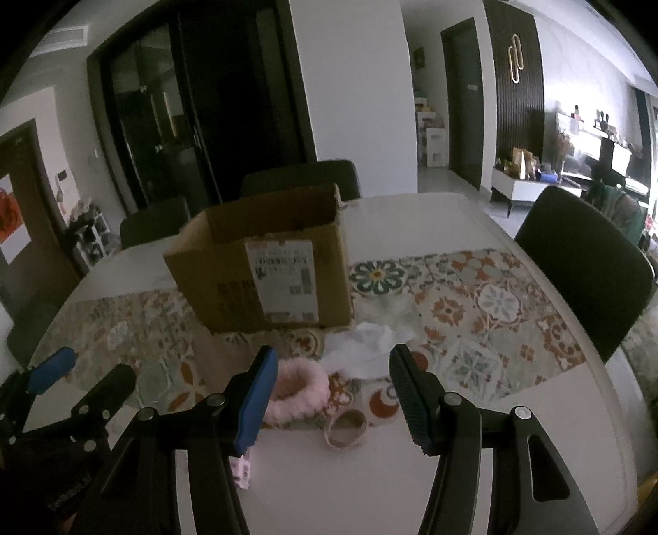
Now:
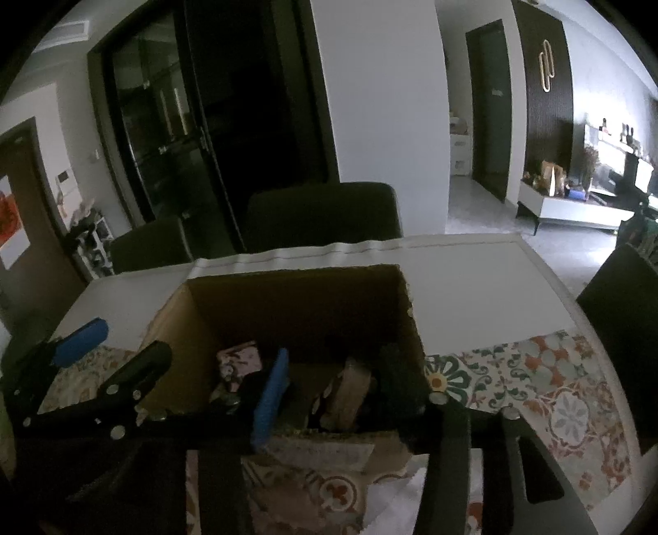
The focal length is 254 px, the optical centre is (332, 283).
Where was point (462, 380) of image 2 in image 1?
[397, 273]
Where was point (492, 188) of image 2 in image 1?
[469, 178]
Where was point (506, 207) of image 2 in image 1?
[480, 194]
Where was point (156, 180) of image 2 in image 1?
[151, 178]
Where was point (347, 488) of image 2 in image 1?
[310, 339]
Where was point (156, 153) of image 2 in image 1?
[152, 152]
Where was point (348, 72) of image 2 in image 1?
[323, 75]
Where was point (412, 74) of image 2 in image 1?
[379, 74]
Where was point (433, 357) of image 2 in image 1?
[375, 262]
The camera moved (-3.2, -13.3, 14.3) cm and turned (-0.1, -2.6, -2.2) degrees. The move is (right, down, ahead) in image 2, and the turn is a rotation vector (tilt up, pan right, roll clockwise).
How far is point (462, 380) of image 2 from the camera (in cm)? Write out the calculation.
Match in image 1: (397, 273)
Lens distortion: too large to triangulate
Depth by eye: about 26.9 cm
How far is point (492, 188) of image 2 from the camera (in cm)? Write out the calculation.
Match in image 1: (469, 178)
Lens distortion: too large to triangulate
Depth by eye: about 248.5 cm
